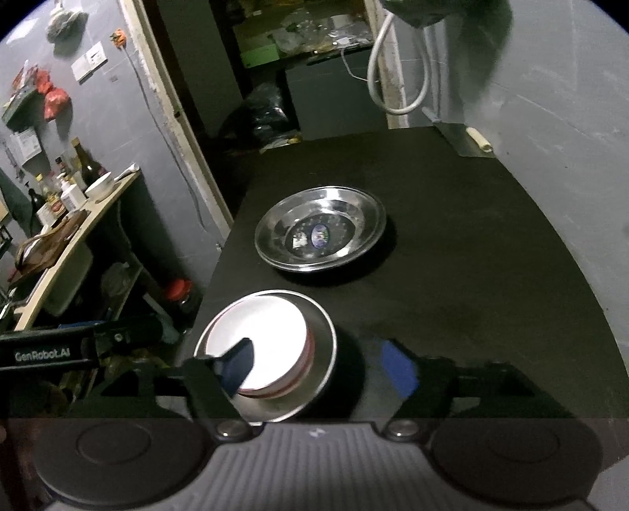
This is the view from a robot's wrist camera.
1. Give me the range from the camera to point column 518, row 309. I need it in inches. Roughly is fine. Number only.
10
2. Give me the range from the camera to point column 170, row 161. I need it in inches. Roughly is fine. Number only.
37
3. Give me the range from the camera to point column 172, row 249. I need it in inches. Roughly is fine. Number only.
50
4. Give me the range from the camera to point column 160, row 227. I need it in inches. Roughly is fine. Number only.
46
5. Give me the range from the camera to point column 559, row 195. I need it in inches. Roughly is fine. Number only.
11
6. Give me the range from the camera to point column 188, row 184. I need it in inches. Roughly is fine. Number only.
40
